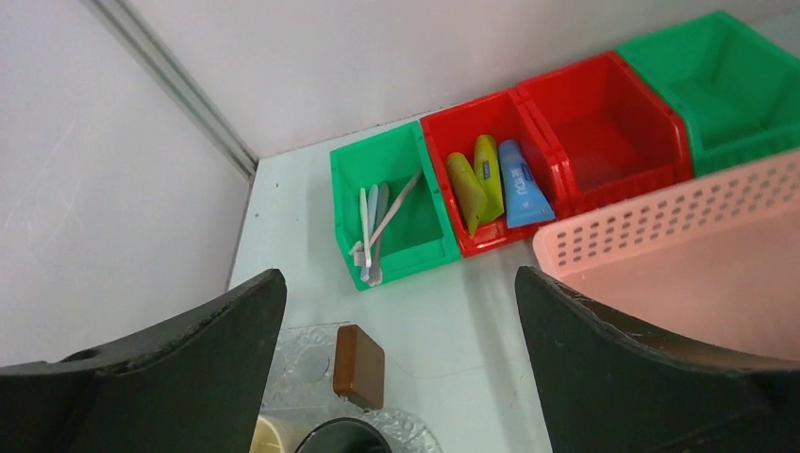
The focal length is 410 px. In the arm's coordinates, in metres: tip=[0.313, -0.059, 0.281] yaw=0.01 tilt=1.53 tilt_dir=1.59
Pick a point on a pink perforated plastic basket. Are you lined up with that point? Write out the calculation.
Pink perforated plastic basket: at (681, 255)
Spot straight below the gripper: (494, 431)
Gap right in the picture ~ 0.202 m
Gap up in the picture ~ 0.142 m
Picture right, in the arm's axes = (cos(yaw), sin(yaw)) = (cos(0.01), sin(0.01)) = (1.000, 0.010)
Picture up, in the arm's axes = (-sin(yaw), cos(yaw)) = (-0.010, 1.000)
Move = gap right * picture right + gap up * picture up = 0.202 * (1.000, 0.010) + 0.142 * (-0.010, 1.000) = (0.201, 0.144) m
New position = tip + move = (0.313, -0.059) + (0.201, 0.144) = (0.514, 0.085) m
Distance to move = sqrt(0.201**2 + 0.144**2) = 0.247 m
Lined up (within 0.02 m)? 0.247 >= 0.02, so no
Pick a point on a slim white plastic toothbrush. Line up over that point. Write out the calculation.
Slim white plastic toothbrush: at (362, 192)
Spot straight below the gripper: (494, 431)
Gap right in the picture ~ -0.134 m
Gap up in the picture ~ 0.300 m
Picture right, in the arm's axes = (cos(yaw), sin(yaw)) = (cos(0.01), sin(0.01)) = (1.000, 0.010)
Picture up, in the arm's axes = (-sin(yaw), cos(yaw)) = (-0.010, 1.000)
Move = gap right * picture right + gap up * picture up = -0.134 * (1.000, 0.010) + 0.300 * (-0.010, 1.000) = (-0.137, 0.299) m
New position = tip + move = (0.313, -0.059) + (-0.137, 0.299) = (0.176, 0.240) m
Distance to move = sqrt((-0.137)**2 + 0.299**2) = 0.329 m
Lined up before the move (within 0.02 m)? 0.329 >= 0.02, so no
